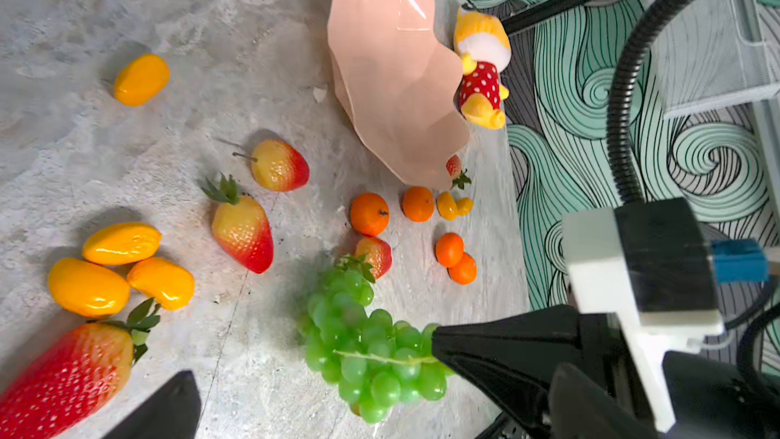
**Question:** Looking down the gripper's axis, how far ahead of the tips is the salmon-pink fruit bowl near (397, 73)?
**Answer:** 0.425 m

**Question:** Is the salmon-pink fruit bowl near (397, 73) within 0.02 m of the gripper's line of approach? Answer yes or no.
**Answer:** no

